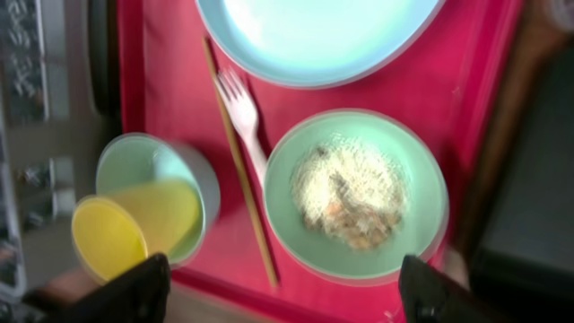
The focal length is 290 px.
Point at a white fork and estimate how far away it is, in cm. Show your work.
Location: (242, 110)
Edge pixels: (236, 131), (257, 122)
Size in pixels = √((257 - 236)² + (131 - 122)²) = 23 px
Actual size ≈ 2.0 cm
Depth = focal length · actual size / size in pixels = 290 · 2.0 / 23 = 25.2 cm
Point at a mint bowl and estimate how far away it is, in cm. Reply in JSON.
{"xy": [352, 267], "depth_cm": 21.9}
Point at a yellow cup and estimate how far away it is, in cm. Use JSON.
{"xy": [130, 211], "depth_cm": 21.6}
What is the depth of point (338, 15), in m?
0.210
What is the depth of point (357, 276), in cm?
21.4
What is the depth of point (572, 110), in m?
0.181
